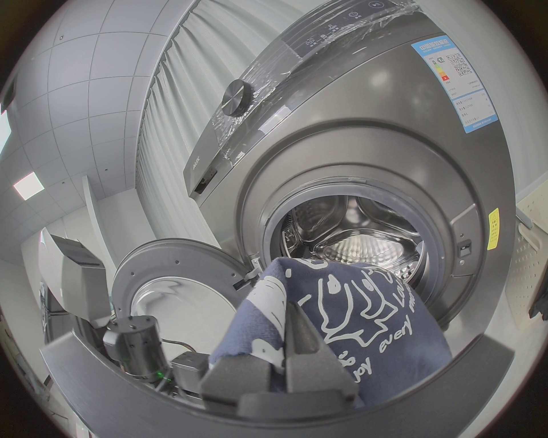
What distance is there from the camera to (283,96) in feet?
0.506

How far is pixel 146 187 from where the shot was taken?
2.327 metres

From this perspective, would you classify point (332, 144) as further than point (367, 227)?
No

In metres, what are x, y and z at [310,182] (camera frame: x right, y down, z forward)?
(0.049, -0.049, 0.196)

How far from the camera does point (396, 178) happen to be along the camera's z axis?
0.137 m

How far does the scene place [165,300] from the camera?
0.269 metres

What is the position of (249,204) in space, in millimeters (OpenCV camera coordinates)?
(-47, -29, 282)

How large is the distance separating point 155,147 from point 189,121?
103.3cm

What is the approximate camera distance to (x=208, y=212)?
0.366m

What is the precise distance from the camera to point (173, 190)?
5.135 ft

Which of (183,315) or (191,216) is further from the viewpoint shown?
(191,216)

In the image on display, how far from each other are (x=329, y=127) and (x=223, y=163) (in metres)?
0.193

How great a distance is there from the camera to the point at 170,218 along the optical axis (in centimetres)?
197.0

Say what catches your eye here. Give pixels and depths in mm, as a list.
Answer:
- white curtain [170,132]: 1204 mm

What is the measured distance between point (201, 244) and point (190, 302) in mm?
138

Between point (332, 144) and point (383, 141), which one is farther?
point (332, 144)

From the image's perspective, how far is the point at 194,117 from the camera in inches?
37.25

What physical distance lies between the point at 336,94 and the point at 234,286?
0.378 meters
